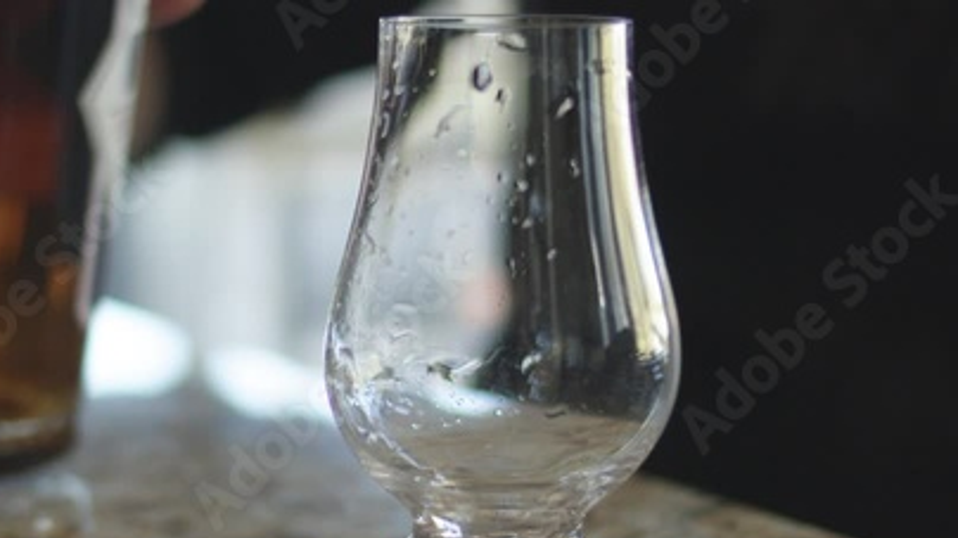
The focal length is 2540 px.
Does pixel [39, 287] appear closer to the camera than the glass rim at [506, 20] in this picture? no
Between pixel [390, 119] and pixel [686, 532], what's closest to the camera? pixel [390, 119]
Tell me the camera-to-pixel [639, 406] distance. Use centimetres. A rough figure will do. roughly 47 cm
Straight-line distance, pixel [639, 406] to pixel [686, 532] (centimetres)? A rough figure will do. roughly 12 cm
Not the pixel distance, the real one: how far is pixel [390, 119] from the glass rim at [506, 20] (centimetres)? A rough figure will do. roughly 3 cm
